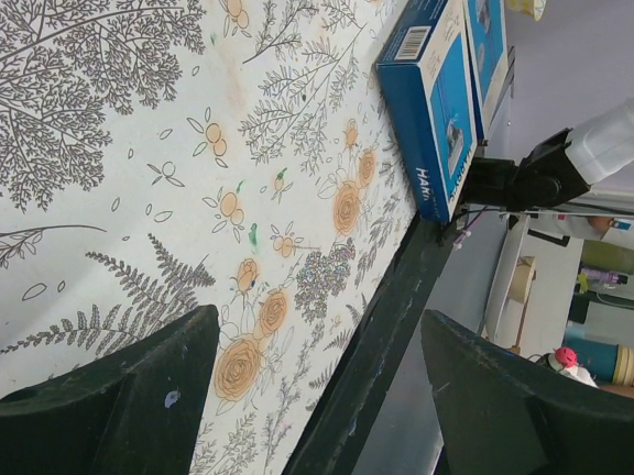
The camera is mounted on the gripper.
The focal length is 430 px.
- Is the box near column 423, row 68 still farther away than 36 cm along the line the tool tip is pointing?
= no
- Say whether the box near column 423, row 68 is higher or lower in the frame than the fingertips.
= higher
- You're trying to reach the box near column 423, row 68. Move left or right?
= right
